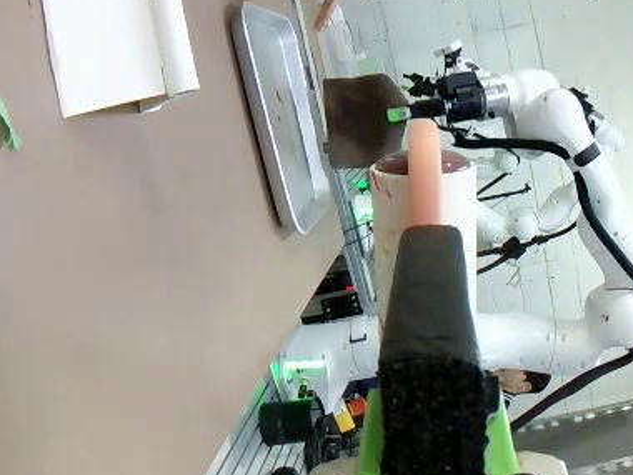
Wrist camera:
Where along the depth axis is the white roller at [167, 30], counting from the camera?
=> 44.7 cm
Can you tell how far pixel [282, 292] is from the camera?
=> 84.5 cm
Find the distance between pixel [242, 304] and the camera.
=> 70.7 cm
pixel [577, 117] or pixel [125, 30] nearer to camera
=> pixel [125, 30]
